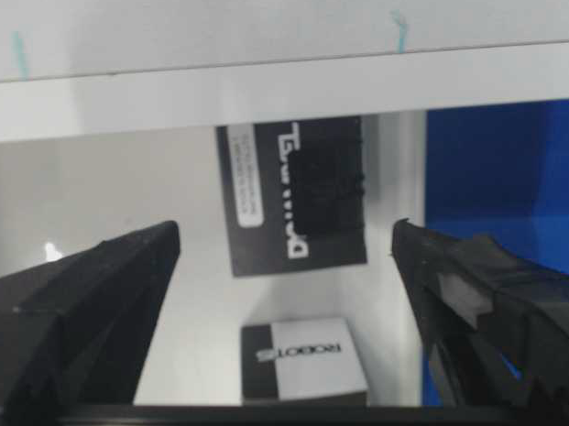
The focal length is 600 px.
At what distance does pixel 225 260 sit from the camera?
0.26 m

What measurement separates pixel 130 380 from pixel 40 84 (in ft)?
0.26

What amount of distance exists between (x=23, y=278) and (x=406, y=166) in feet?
0.52

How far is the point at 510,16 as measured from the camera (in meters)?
0.15

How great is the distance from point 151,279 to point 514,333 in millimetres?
77

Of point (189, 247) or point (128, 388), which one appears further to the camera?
point (189, 247)

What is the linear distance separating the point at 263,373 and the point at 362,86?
12.9 centimetres

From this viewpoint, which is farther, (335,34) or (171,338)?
(171,338)

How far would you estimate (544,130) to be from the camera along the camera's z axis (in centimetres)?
25.2

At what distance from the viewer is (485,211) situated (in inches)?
10.33

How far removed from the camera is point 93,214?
24.5 cm

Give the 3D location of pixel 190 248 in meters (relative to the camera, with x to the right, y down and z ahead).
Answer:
(-0.040, 0.015, 0.253)

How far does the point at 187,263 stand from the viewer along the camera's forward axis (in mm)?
255

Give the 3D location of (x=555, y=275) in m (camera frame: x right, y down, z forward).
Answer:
(0.048, 0.011, 0.105)

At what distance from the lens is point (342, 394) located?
0.22m

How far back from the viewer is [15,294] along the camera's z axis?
9.4 cm

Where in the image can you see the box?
(296, 197)

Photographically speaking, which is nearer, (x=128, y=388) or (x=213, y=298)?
(x=128, y=388)
